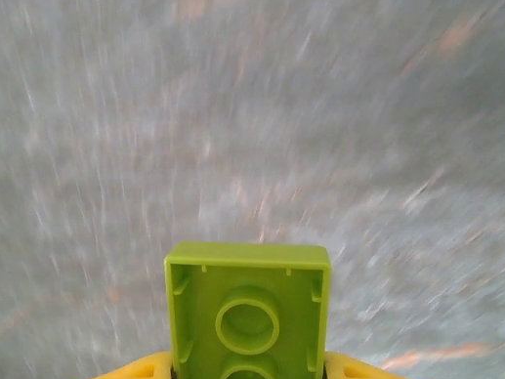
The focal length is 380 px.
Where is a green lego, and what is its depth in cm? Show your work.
Location: (249, 303)
Edge pixels: (173, 354), (323, 354)
Size in pixels = 323 - 173 = 150 px
Physical size ≈ 3.1 cm
Depth = focal length * physical size / size in pixels = 380 * 3.1 / 150 = 7.9 cm
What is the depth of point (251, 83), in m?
0.242
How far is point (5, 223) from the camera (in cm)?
31.5
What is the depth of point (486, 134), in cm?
19.9
